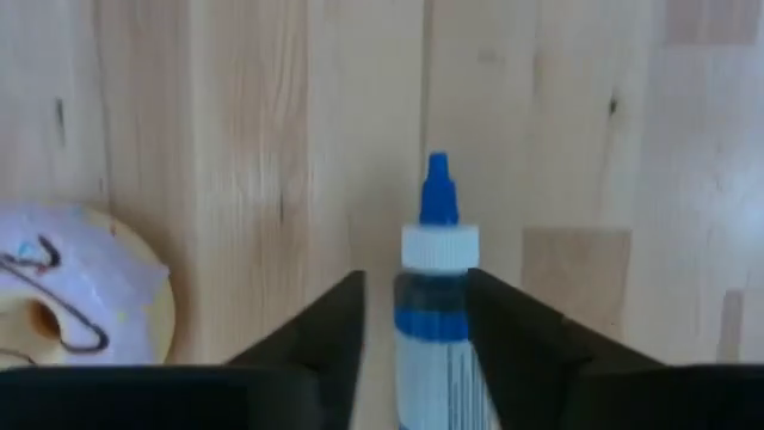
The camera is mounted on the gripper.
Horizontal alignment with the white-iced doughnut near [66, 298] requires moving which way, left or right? Left
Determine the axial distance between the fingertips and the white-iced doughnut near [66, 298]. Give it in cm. Approx. 1.2 centimetres
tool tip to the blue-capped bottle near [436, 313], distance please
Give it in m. Approx. 0.016 metres
